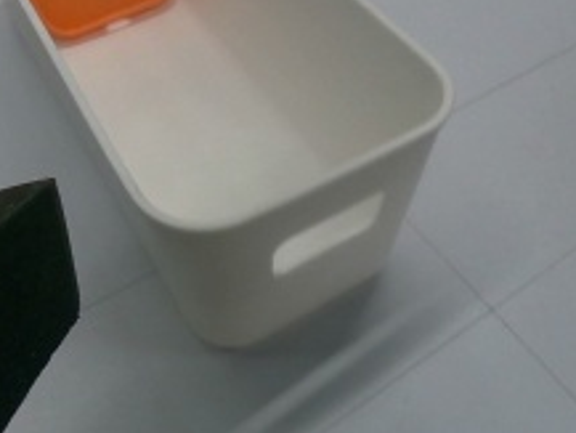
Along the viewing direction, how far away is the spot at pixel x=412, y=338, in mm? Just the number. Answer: 221
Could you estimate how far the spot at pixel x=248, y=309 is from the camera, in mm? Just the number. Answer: 191
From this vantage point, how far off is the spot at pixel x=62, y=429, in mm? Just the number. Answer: 203
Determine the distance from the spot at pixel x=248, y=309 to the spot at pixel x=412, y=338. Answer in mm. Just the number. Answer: 71
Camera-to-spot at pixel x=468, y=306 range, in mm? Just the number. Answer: 229
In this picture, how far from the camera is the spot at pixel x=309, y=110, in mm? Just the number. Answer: 262
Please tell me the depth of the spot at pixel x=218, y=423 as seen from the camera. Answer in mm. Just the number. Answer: 203
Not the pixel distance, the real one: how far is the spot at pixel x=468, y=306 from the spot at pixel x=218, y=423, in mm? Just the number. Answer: 108
